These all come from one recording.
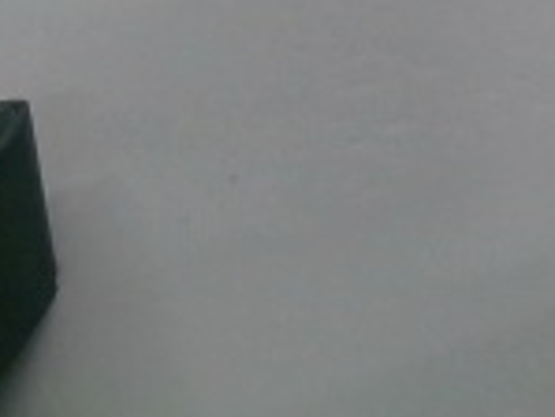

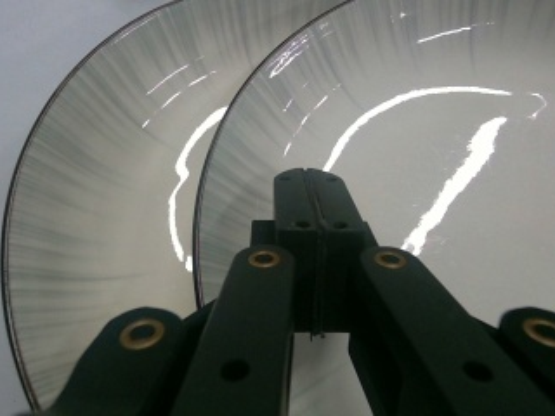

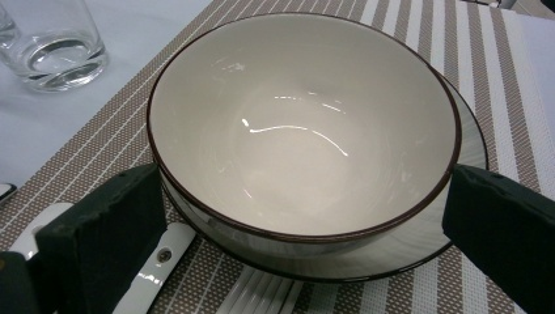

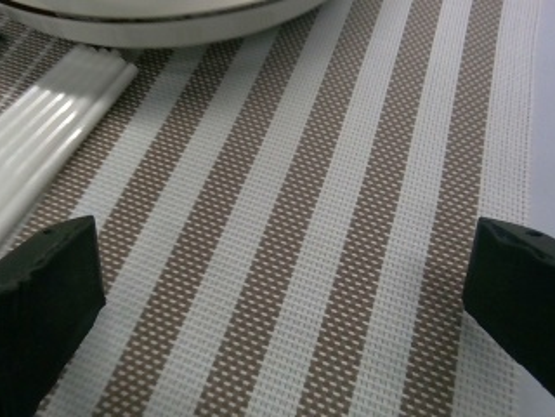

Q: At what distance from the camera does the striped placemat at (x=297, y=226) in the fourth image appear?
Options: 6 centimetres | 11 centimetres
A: 11 centimetres
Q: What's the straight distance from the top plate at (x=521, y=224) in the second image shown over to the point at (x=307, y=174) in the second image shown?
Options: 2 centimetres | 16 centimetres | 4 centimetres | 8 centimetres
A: 8 centimetres
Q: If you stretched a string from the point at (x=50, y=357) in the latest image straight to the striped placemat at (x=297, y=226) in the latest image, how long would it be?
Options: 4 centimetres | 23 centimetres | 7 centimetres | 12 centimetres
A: 7 centimetres
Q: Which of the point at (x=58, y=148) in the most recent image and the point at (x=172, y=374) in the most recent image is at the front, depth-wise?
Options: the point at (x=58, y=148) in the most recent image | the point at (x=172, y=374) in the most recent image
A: the point at (x=172, y=374) in the most recent image
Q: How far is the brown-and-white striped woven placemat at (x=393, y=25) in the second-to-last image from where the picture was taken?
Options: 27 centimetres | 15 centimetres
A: 27 centimetres
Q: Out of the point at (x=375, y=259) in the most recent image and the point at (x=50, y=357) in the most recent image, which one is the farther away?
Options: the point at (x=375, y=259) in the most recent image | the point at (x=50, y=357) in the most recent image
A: the point at (x=375, y=259) in the most recent image
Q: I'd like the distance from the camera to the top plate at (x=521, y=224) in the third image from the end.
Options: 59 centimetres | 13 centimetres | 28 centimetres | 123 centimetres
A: 13 centimetres
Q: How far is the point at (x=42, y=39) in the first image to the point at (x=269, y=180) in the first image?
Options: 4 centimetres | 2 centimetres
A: 4 centimetres
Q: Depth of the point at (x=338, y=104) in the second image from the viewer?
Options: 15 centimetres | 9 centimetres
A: 15 centimetres
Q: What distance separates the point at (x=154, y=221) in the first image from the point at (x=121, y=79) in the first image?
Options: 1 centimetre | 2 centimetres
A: 2 centimetres
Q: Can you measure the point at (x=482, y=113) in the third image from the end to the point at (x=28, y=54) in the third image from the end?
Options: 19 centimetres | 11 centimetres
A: 19 centimetres
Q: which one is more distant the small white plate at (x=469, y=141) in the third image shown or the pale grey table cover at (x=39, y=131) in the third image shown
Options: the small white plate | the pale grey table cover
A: the pale grey table cover
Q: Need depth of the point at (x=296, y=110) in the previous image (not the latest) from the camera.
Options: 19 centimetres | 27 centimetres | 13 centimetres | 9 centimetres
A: 19 centimetres
